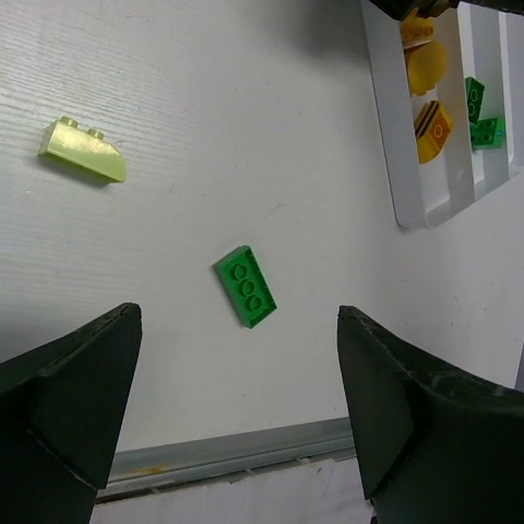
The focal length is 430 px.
The width across the small pale yellow-green plastic brick at 84,150 works out to 2.6 centimetres.
From the camera's viewpoint, the farther of the green brick at 473,86 and the small pale yellow-green plastic brick at 84,150 is the green brick.
Of the pair the white tray and the smaller green lego at 237,270, the one farther out is the white tray.
